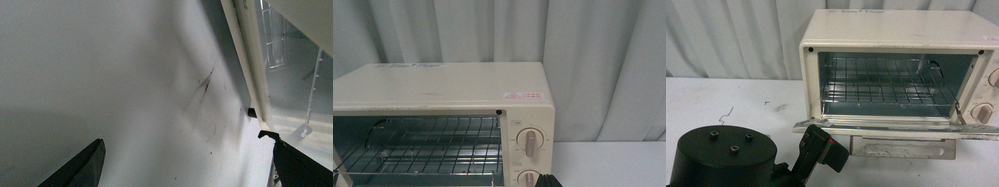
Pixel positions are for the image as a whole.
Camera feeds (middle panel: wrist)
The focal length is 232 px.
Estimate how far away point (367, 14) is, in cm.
43.2
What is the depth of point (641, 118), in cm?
52.3
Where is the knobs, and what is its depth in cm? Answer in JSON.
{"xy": [530, 143], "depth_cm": 30.6}
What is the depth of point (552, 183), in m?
0.089
